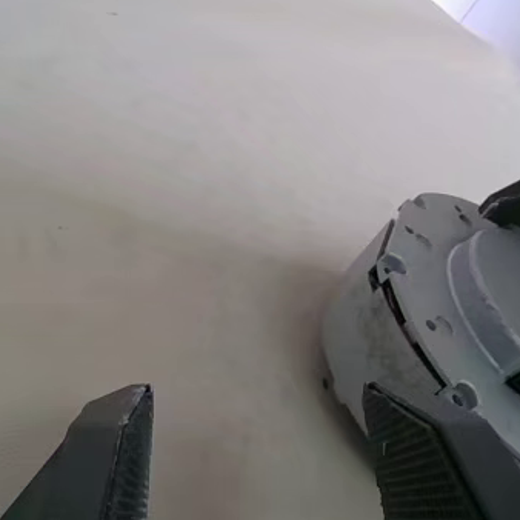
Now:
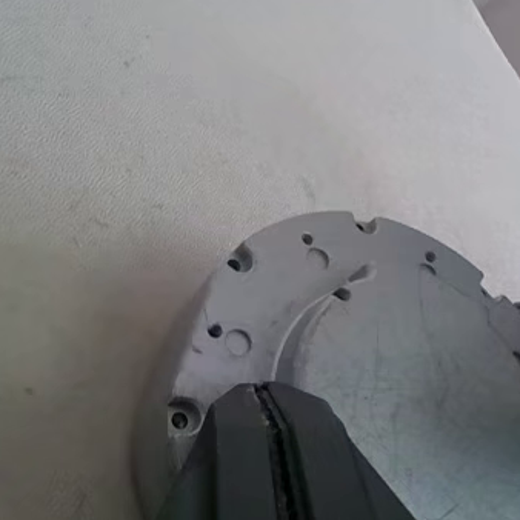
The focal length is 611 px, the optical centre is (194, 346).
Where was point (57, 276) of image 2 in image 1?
[257, 276]
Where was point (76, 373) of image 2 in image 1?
[281, 337]
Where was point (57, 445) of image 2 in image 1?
[277, 382]
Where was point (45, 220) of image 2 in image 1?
[242, 242]
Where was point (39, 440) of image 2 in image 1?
[263, 377]
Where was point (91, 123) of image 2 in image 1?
[263, 183]
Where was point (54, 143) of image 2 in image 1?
[240, 195]
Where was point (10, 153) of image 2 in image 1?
[212, 200]
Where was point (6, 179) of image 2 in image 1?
[213, 215]
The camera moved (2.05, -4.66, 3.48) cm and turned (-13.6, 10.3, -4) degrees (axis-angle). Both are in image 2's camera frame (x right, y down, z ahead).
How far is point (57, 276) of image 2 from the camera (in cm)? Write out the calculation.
Match in image 1: (257, 276)
Lens distortion: small
With the camera's turn undone = (257, 276) rotated by (13.6, -10.3, 4) degrees = (157, 123)
Disparity in y = 123 - 276 = -153 px
Pixels from centre = 123 - 346 = -223 px
Depth = (focal length × move down - pixels from centre × move ahead) / disparity = (611 × (-4.66) - (-223) × 3.48) / (-153) = (-2847.26 - (-776.04)) / (-153) = -2071.22 / (-153) = 13.5 cm
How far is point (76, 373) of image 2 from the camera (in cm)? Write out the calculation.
Match in image 1: (281, 337)
Lens distortion: small
With the camera's turn undone = (281, 337) rotated by (13.6, -10.3, 4) degrees = (177, 192)
Disparity in y = 192 - 373 = -181 px
Pixels from centre = 192 - 346 = -154 px
Depth = (focal length × move down - pixels from centre × move ahead) / disparity = (611 × (-4.66) - (-154) × 3.48) / (-181) = (-2847.26 - (-535.92)) / (-181) = -2311.34 / (-181) = 12.8 cm
